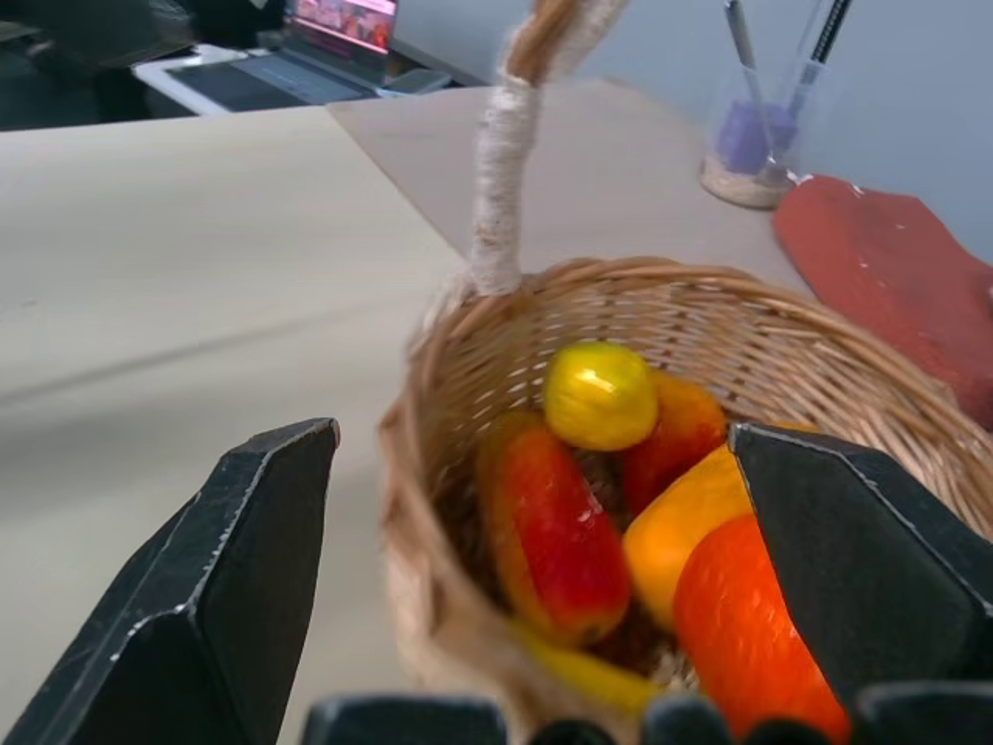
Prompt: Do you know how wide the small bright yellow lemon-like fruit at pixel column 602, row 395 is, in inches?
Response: 1.9 inches, roughly.

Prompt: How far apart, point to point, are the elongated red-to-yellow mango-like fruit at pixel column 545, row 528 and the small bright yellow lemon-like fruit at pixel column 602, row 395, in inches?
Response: That's roughly 2.4 inches.

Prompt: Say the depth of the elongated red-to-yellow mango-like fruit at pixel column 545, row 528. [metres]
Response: I'd estimate 0.217 metres.

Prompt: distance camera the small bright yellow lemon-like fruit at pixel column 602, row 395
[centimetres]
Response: About 24.9 centimetres.

